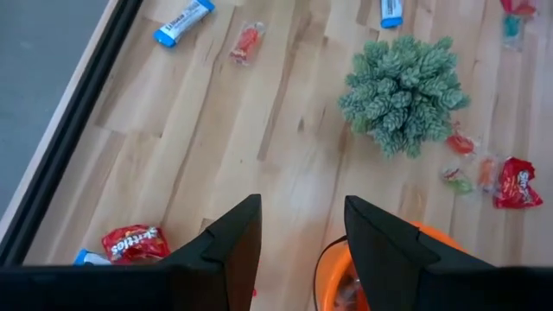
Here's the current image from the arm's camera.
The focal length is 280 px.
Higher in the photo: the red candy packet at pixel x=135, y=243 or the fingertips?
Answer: In the photo, the fingertips appear higher than the red candy packet at pixel x=135, y=243.
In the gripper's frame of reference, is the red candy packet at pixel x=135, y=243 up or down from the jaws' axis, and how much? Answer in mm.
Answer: You'd move 146 mm down.
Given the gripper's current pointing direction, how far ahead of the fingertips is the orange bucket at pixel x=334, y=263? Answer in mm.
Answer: That'd be 119 mm.
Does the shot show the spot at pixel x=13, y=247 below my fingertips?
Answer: Yes.
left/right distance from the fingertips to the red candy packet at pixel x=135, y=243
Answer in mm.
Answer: Just about 176 mm to the left.
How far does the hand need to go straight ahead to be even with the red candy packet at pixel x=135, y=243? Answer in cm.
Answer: 17.0 cm or so.
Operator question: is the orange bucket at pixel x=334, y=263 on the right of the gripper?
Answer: Yes
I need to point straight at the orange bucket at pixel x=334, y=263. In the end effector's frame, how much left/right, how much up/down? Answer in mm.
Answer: Shift 42 mm to the right and 130 mm down.
